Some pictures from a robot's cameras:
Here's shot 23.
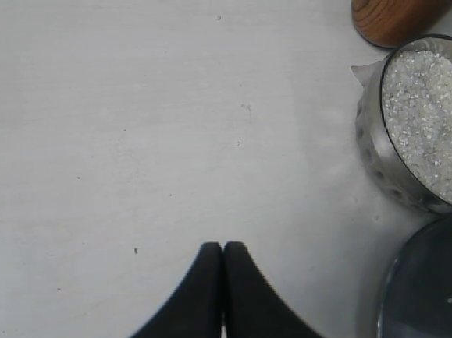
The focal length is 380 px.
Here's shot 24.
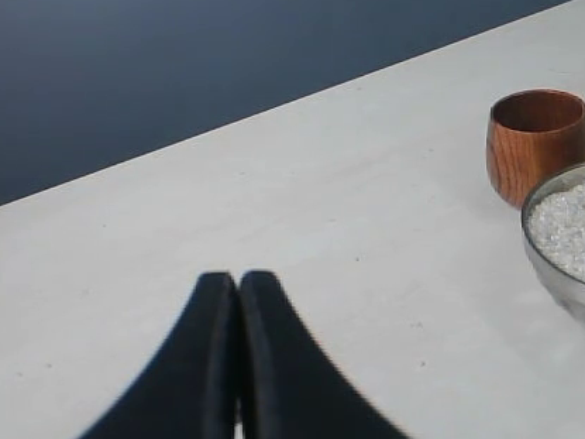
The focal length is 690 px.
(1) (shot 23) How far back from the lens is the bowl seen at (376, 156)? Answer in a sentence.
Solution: The camera is 27.5 cm from the bowl seen at (376, 156).
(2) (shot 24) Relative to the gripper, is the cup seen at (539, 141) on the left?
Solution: No.
